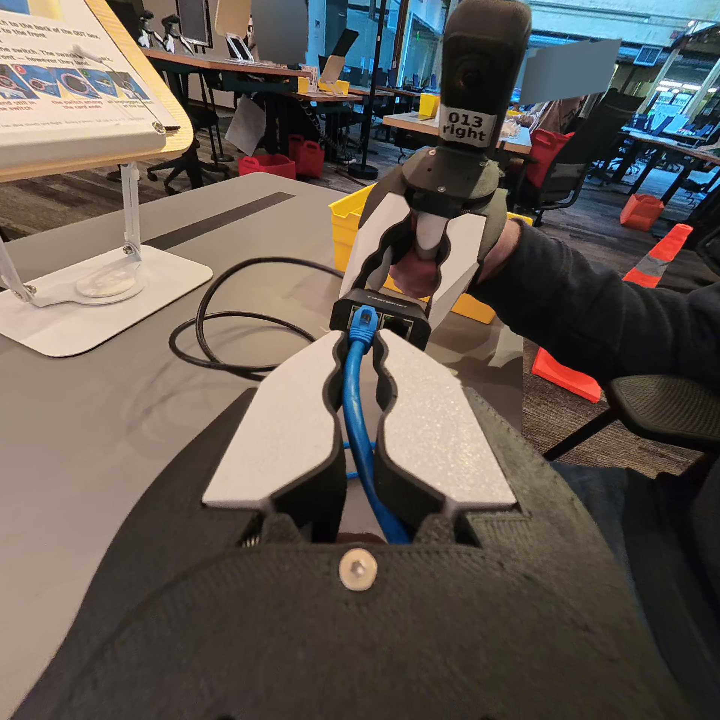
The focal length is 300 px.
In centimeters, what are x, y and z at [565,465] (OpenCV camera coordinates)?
(25.3, 13.1, 37.3)

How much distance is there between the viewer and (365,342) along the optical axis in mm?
130

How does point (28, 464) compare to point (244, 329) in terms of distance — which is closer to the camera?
point (28, 464)

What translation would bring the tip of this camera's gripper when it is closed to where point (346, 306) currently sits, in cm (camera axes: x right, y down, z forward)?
(-0.8, -1.8, 1.8)

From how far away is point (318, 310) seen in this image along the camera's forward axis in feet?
1.405

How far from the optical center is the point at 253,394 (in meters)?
0.091

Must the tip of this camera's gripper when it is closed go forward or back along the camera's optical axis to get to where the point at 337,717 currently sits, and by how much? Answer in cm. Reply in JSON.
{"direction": "back", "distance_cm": 10.7}

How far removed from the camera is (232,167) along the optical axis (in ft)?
10.746

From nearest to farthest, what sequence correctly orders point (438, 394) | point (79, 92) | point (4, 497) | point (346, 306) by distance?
point (438, 394)
point (346, 306)
point (4, 497)
point (79, 92)

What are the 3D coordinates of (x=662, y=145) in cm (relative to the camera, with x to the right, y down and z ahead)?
(367.4, -260.5, 366.5)

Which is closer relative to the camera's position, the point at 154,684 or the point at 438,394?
the point at 154,684

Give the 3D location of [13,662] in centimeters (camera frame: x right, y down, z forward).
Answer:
(-18.8, 16.4, 16.4)

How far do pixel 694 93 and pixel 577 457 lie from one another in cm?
761.8

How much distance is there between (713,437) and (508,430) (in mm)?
313

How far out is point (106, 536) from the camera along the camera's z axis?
0.209m

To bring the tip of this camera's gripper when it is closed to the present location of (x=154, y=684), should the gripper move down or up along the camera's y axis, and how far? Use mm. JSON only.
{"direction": "down", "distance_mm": 52}

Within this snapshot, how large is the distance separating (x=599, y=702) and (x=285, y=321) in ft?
1.259

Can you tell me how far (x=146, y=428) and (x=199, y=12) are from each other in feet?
12.158

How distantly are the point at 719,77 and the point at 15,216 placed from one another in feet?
29.601

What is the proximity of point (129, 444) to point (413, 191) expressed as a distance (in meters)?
0.314

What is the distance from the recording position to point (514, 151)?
1.471 meters

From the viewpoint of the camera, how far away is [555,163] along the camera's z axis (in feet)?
6.438

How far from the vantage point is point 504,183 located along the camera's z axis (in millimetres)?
2270

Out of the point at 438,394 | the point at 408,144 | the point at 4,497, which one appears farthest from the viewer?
the point at 408,144

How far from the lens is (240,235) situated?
56.5 cm

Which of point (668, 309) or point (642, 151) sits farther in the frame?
point (642, 151)

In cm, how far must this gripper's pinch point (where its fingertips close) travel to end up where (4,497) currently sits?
29.0
